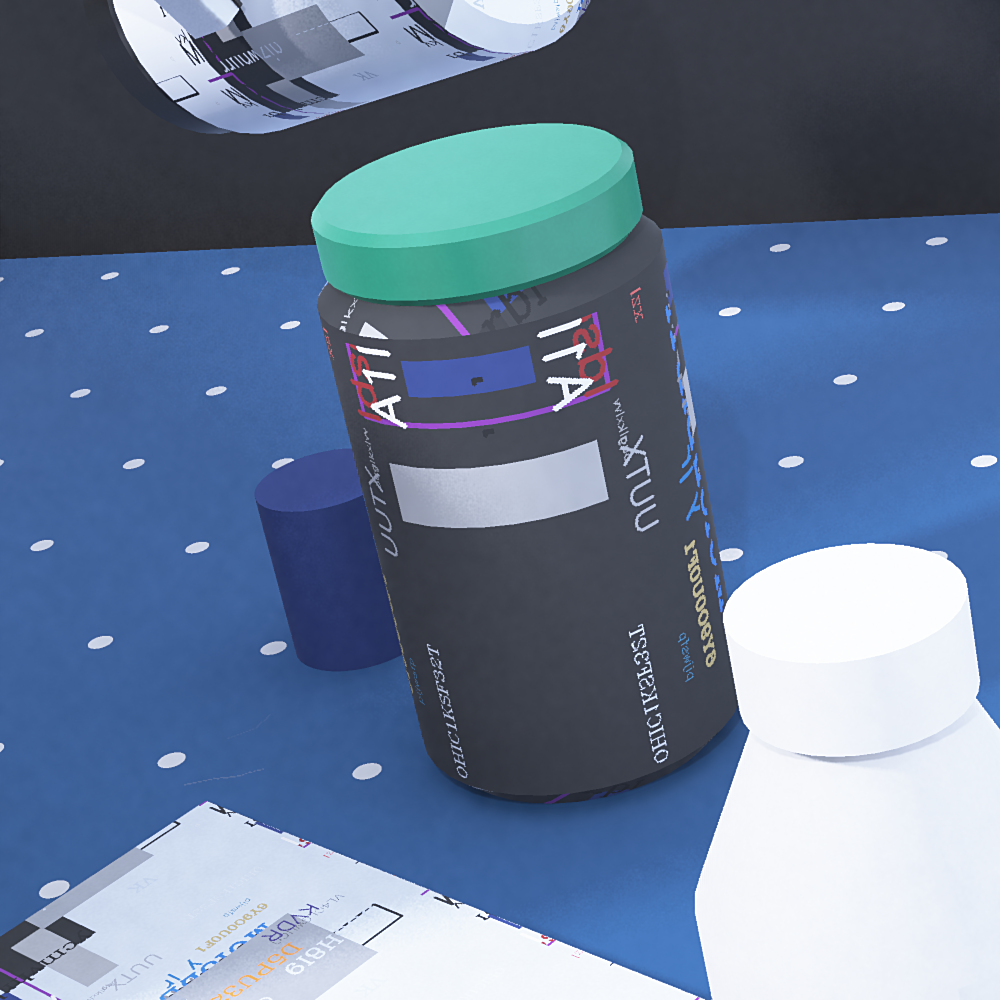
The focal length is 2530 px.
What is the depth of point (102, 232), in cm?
98.7
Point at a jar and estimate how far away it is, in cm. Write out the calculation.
Position in the image: (529, 458)
Edge pixels: (464, 133), (585, 800)
Span in pixels = √((585 - 464)² + (800 - 133)²) = 678 px
Real span ≈ 14.3 cm
Depth = focal length · real span / span in pixels = 2530 · 14.3 / 678 = 53.4 cm
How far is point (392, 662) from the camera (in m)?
0.612
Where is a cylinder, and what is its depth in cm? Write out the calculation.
Position in the image: (327, 563)
Edge pixels: (299, 458), (352, 669)
Span in pixels = √((352 - 299)² + (669 - 458)²) = 218 px
Real span ≈ 5.4 cm
Depth = focal length · real span / span in pixels = 2530 · 5.4 / 218 = 62.7 cm
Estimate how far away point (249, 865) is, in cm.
51.9
